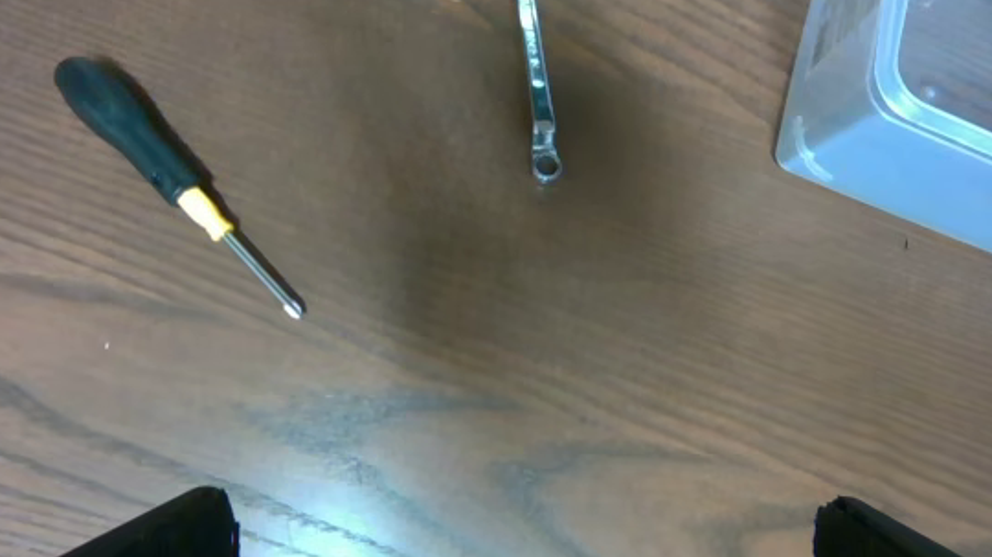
is the gripper more than 3 cm off target relative to the shiny metal wrench @ (546, 159)? True or false? False
From the gripper, is the screwdriver @ (116, 113) toward the left or right edge of the image? Left
